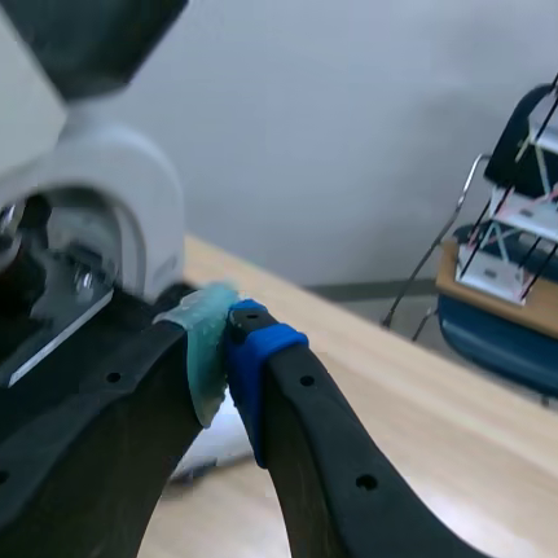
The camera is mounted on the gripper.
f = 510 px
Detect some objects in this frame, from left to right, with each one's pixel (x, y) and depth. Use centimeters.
white object: [225, 442]; 38.3 cm
white object: [488, 273]; 117.1 cm

